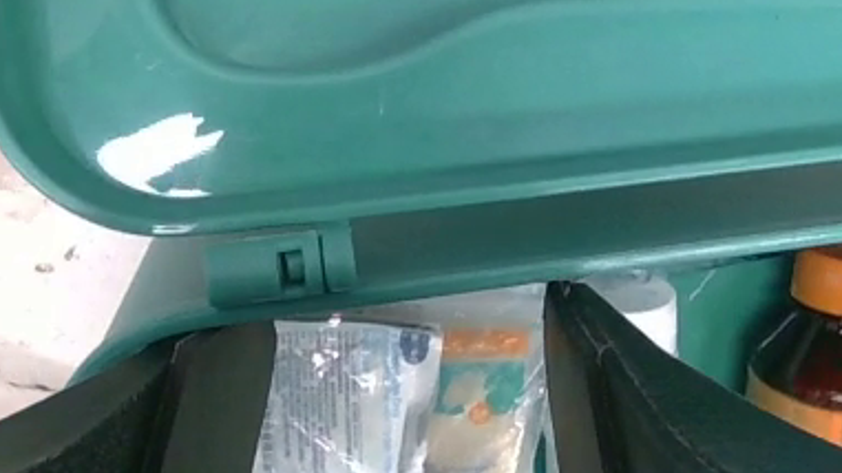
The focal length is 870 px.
**Question:** What's the lateral misalignment of the brown bottle at (x=829, y=374) relative to the jaws? Use a full sentence.
**Answer:** Relative to the jaws, the side-to-side position of the brown bottle at (x=829, y=374) is 0.114 m right.

**Question:** Is the brown bottle at (x=829, y=374) beyond where the jaws end up after a 0.02 m advance along their pointing direction?
**Answer:** yep

